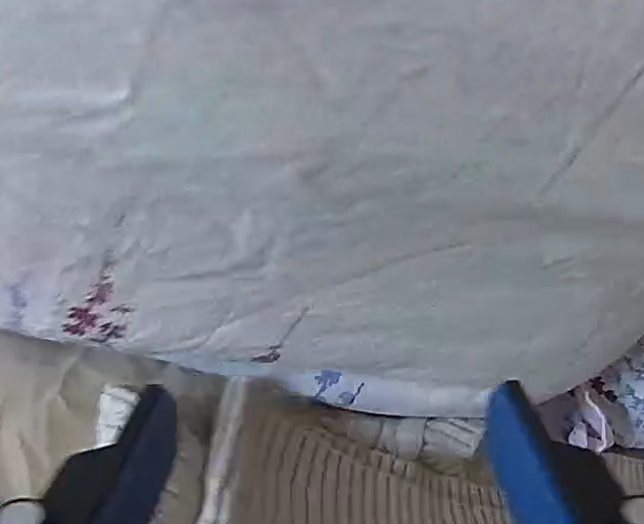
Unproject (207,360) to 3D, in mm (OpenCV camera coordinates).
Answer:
(-35, 30, 183)

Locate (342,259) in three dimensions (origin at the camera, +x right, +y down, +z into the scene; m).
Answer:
(0.005, -0.001, 0.150)

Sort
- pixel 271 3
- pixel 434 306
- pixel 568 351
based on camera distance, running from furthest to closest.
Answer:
pixel 568 351, pixel 434 306, pixel 271 3

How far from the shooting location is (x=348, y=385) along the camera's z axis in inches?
8.19

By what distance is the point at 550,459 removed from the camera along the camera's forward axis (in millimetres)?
89

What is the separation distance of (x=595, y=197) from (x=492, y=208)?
0.030 m

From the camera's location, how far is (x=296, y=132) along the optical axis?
12.1 cm

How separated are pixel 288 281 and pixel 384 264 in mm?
24

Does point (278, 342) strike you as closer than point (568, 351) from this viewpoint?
Yes

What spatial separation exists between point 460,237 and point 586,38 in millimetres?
59

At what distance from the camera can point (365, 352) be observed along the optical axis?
185 millimetres

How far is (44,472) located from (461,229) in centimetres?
15.3

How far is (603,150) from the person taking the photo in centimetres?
13.5

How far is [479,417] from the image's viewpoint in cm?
24.1

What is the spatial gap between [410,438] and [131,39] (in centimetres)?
19.5

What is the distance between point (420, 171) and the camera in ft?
0.434

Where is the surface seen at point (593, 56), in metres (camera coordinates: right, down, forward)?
(0.058, -0.044, 0.116)

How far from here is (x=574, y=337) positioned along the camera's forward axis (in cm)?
19.8

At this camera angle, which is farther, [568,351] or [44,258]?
[568,351]

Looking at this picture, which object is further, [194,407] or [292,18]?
[194,407]

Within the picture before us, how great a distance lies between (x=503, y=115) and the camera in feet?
0.409

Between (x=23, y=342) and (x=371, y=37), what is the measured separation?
0.168 meters

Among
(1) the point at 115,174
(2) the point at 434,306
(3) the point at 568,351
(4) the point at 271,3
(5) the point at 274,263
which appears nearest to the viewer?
(4) the point at 271,3
